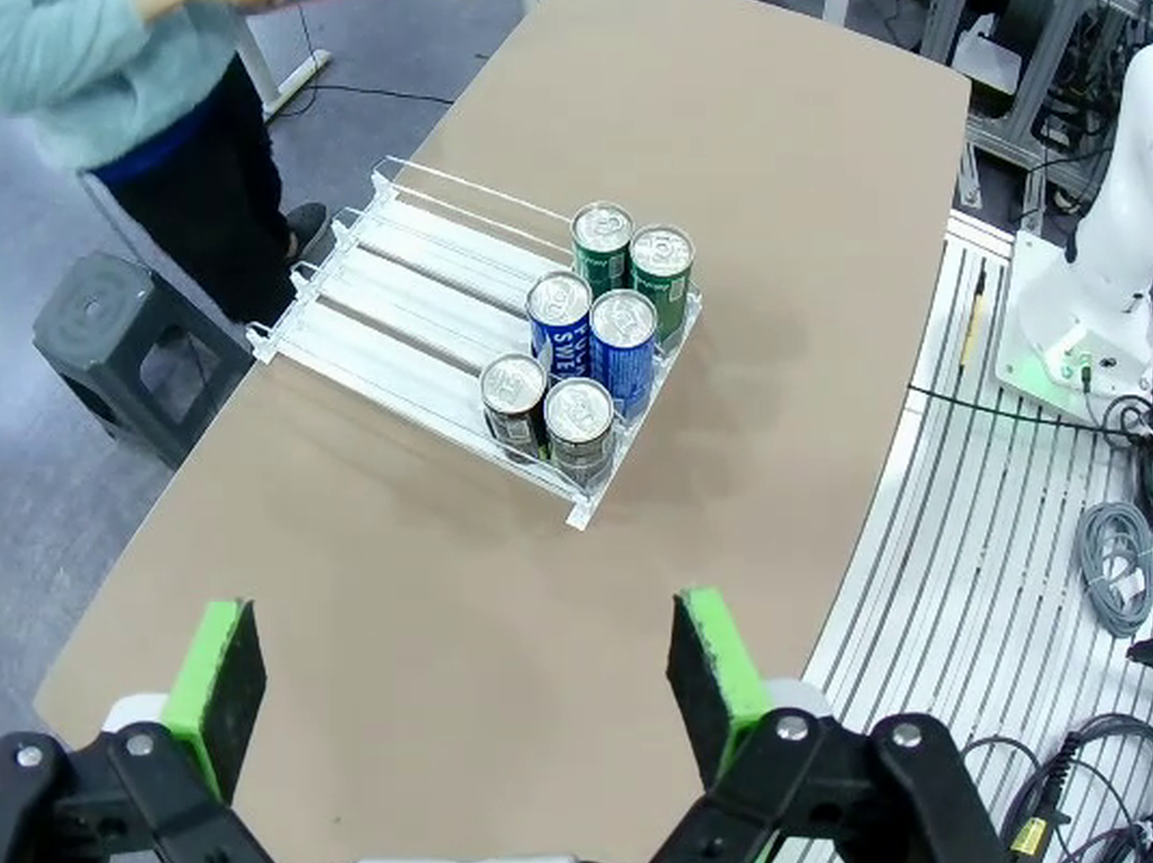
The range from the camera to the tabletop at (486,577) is 64.4 cm.
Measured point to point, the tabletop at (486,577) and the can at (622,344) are 23.2 cm apart.
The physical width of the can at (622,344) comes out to 4.9 cm.
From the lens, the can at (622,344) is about 56.9 cm away.
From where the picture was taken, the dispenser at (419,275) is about 79.6 cm away.
